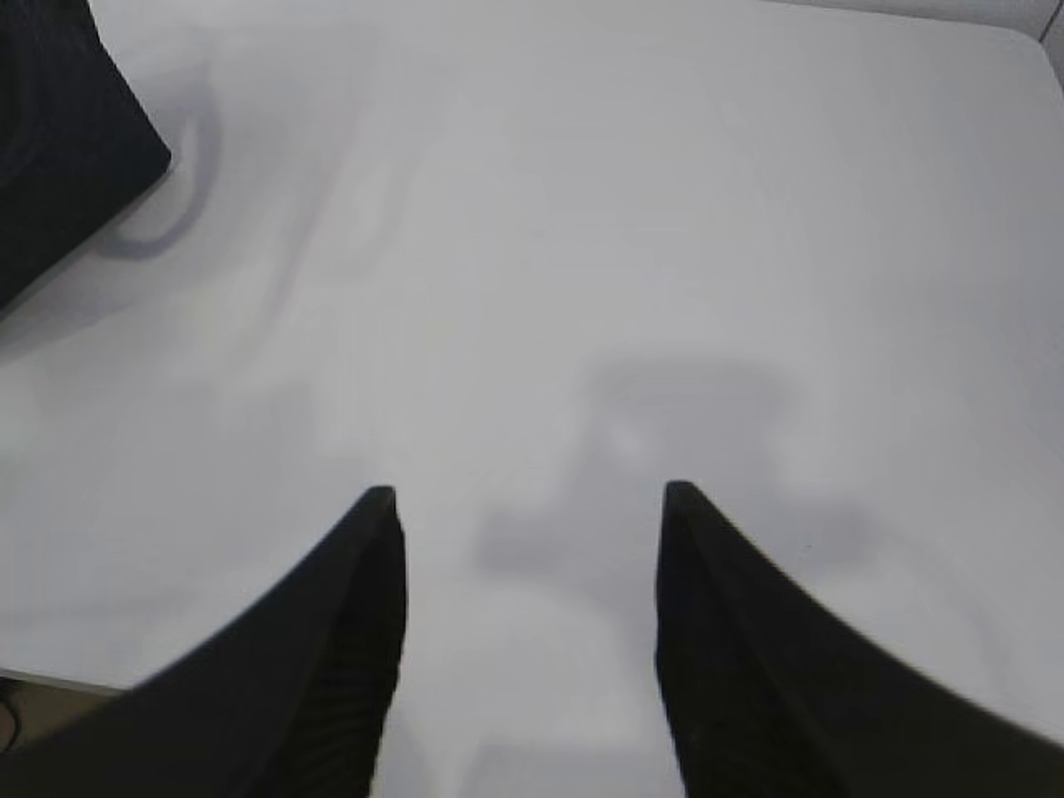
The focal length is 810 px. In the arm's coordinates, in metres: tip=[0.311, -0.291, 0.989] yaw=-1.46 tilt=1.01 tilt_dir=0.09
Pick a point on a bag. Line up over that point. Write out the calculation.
Bag: pixel (83, 150)
Going straight down, the gripper lands at: (503, 769)
Error right in the picture ≈ -0.229 m
Error up in the picture ≈ 0.306 m
Picture right, in the arm's axes = (cos(yaw), sin(yaw)) = (cos(-1.46), sin(-1.46)) = (0.111, -0.994)
Picture up, in the arm's axes = (-sin(yaw), cos(yaw)) = (0.994, 0.111)
Move = error right * picture right + error up * picture up = -0.229 * (0.111, -0.994) + 0.306 * (0.994, 0.111) = (0.279, 0.262) m
Goal = tip + move = (0.311, -0.291) + (0.279, 0.262) = (0.590, -0.029) m
Distance to move = sqrt(0.279^2 + 0.262^2) = 0.383 m
Lined up already (within 0.02 m)? 0.383 >= 0.02, so no
